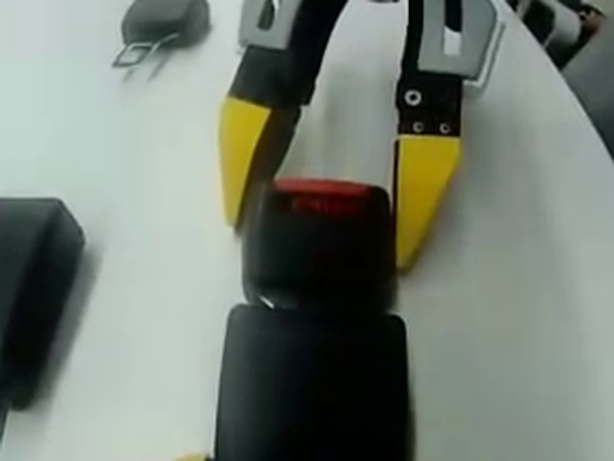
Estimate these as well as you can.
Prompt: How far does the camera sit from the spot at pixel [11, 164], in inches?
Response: Looks like 7.4 in.

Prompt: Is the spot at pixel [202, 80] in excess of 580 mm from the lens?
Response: no

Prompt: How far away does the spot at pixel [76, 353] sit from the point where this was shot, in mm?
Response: 133 mm, roughly.

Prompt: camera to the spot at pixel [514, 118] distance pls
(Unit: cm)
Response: I'd estimate 24.0 cm.

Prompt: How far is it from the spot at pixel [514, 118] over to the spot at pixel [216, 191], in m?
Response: Close to 0.178 m.

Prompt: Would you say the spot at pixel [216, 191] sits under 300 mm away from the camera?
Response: yes

